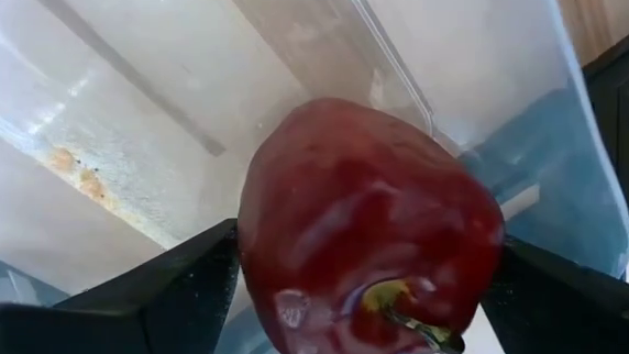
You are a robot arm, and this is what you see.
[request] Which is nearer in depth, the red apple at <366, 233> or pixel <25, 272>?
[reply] In the depth comparison of the red apple at <366, 233> and pixel <25, 272>, the closer one is the red apple at <366, 233>.
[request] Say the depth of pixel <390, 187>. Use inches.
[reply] Seen from the camera, pixel <390, 187> lies at a depth of 3 in.
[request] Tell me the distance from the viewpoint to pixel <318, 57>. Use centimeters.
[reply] The depth of pixel <318, 57> is 13 cm.
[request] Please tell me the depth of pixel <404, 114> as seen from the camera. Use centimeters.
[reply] Along the camera's viewing axis, pixel <404, 114> is 14 cm out.
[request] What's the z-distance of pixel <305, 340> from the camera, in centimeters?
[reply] Pixel <305, 340> sits 8 cm from the camera.
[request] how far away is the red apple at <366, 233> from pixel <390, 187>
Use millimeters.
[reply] The distance from pixel <390, 187> to the red apple at <366, 233> is 11 mm.
